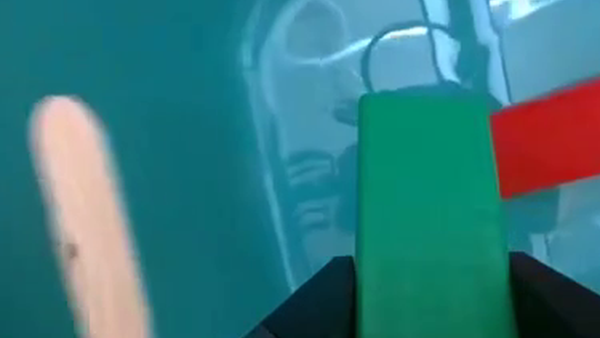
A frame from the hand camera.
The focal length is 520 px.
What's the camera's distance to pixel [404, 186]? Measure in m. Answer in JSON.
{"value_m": 0.098}
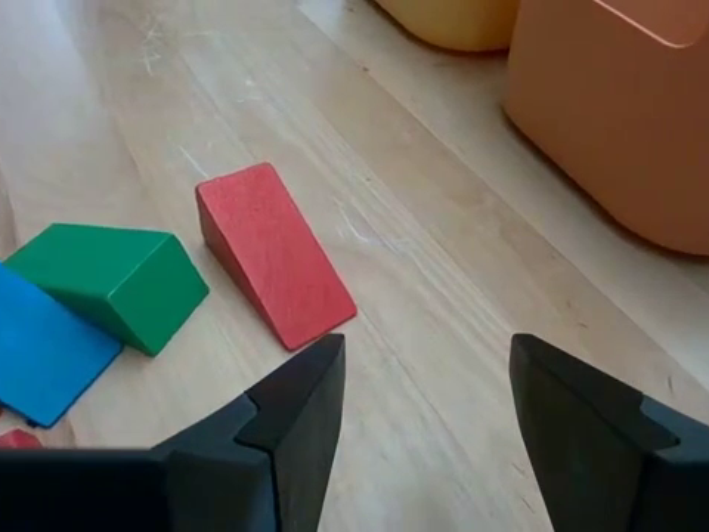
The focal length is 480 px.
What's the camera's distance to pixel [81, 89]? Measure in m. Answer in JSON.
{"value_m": 0.239}
